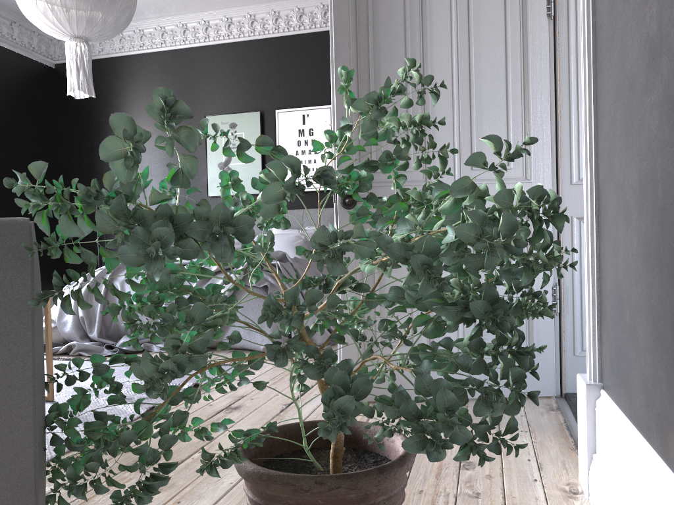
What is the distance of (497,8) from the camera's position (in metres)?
2.85

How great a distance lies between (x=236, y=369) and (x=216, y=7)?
289 inches

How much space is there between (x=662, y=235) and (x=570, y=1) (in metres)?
2.20

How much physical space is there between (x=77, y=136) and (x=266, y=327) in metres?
5.40

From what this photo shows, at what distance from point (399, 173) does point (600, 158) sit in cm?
129

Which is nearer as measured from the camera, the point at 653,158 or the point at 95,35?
the point at 653,158

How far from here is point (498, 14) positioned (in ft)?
9.37

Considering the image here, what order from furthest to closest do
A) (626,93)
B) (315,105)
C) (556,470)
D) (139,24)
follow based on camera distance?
(139,24), (315,105), (556,470), (626,93)

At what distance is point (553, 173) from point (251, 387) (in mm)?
1959

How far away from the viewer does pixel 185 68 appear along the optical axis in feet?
25.5

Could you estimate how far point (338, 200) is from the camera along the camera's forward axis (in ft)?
9.32

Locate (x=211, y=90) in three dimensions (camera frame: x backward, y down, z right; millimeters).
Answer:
(-7692, -2292, -1653)

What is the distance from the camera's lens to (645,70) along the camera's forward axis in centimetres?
118

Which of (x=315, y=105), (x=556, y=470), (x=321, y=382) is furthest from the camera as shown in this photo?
(x=315, y=105)

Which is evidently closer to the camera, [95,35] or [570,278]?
[570,278]

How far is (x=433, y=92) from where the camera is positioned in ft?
3.43

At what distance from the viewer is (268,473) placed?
1.07 meters

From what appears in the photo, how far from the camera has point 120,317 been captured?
189 inches

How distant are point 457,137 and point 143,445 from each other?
230cm

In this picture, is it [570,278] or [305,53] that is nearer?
[570,278]

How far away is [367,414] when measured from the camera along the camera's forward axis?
1097 mm

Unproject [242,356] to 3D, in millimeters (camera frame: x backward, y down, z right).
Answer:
(-1146, 181, -185)

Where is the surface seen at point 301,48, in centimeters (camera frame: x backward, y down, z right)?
(-738, -272, -45)
